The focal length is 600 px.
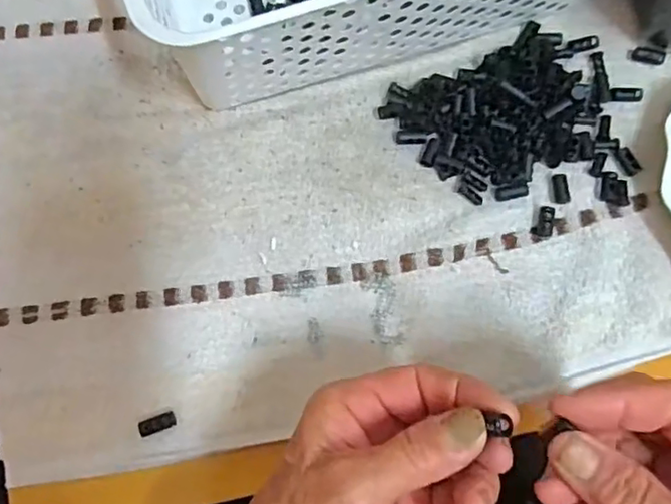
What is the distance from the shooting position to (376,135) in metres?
0.39

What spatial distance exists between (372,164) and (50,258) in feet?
0.70

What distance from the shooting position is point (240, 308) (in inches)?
14.42

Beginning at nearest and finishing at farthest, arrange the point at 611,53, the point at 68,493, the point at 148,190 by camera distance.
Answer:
the point at 68,493, the point at 148,190, the point at 611,53

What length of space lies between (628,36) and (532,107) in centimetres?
9.7

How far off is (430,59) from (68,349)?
29.7 cm

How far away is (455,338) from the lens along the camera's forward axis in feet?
1.22

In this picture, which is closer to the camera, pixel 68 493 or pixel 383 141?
pixel 68 493

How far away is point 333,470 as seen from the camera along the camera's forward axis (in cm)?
24.7

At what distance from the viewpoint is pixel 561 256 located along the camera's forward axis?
387 mm

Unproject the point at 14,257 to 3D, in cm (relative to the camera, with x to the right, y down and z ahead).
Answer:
(-20.4, 0.4, 36.0)

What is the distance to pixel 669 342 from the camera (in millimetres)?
381

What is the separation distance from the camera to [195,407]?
0.35 m

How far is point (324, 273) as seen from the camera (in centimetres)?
37.4

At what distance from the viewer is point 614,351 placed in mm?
378

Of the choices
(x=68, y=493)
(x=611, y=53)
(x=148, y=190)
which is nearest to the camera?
(x=68, y=493)

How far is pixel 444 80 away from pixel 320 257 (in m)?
0.14

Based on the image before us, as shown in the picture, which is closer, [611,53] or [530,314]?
[530,314]

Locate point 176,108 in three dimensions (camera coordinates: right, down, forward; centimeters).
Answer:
(-10.7, -9.6, 38.7)

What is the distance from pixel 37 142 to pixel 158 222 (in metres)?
0.10

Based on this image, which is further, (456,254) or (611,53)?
(611,53)

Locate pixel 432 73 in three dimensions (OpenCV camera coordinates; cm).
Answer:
(6.4, -11.9, 40.1)

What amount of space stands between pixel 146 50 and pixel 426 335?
0.26m
